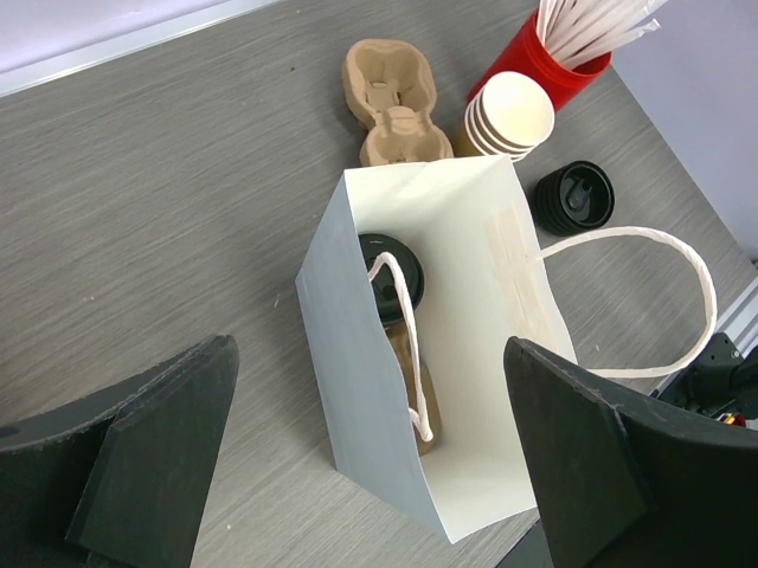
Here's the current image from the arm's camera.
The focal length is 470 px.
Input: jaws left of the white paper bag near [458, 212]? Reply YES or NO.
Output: YES.
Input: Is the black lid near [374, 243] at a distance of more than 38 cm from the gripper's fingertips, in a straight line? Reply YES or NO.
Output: NO.
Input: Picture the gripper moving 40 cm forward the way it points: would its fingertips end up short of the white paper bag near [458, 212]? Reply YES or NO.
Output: NO.
